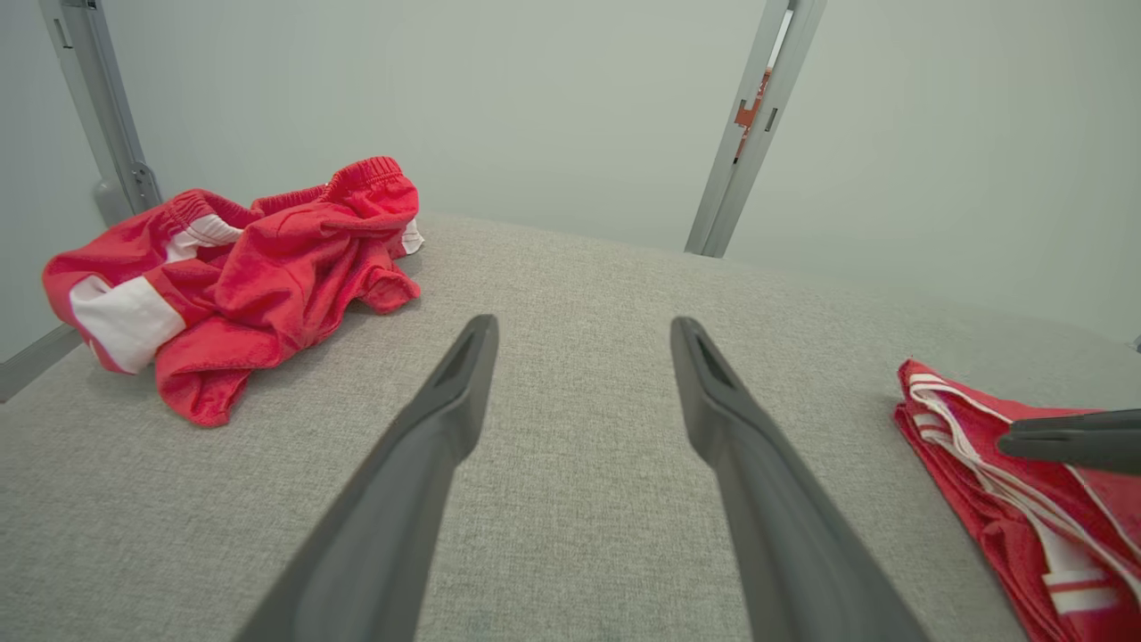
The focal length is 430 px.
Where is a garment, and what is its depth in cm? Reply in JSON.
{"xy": [216, 283], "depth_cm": 22.9}
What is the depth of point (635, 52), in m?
0.621
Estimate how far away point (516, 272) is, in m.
0.363
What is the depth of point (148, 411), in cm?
20.9
